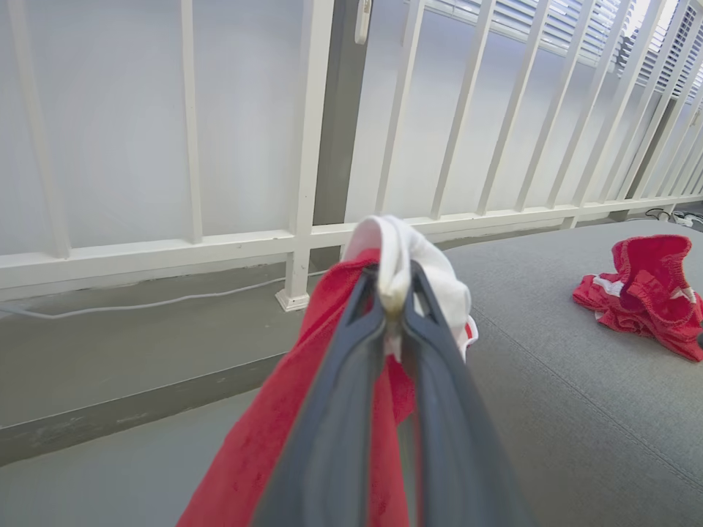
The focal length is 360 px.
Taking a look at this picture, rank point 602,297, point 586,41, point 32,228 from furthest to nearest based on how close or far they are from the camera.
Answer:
1. point 586,41
2. point 32,228
3. point 602,297

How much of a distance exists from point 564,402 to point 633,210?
6.436 feet

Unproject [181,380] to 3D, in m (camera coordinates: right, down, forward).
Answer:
(-0.284, 0.196, 0.619)

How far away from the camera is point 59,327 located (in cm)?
68.2

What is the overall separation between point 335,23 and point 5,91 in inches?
24.70

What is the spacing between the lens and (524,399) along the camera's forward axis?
0.42 meters

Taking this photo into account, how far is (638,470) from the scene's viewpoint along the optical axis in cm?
32.5

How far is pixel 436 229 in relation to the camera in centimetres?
94.9

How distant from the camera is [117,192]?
2.540 feet

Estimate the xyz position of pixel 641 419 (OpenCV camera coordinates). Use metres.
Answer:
(0.301, 0.164, 0.344)

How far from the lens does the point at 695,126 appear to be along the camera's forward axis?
5.804 ft

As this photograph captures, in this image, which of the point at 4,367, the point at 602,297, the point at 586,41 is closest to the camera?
the point at 602,297

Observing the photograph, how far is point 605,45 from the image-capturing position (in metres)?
1.04

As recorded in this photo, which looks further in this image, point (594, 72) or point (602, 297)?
point (594, 72)

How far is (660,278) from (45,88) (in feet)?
3.28

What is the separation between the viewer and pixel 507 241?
669mm

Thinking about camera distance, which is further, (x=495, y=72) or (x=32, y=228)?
(x=495, y=72)

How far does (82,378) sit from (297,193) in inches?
18.61

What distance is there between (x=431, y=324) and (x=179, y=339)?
72.5 cm

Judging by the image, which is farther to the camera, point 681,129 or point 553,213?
point 681,129

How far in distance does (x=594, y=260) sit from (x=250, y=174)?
0.78 m

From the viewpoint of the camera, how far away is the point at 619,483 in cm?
33.3

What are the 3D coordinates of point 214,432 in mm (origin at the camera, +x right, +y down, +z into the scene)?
(-232, 286, 623)
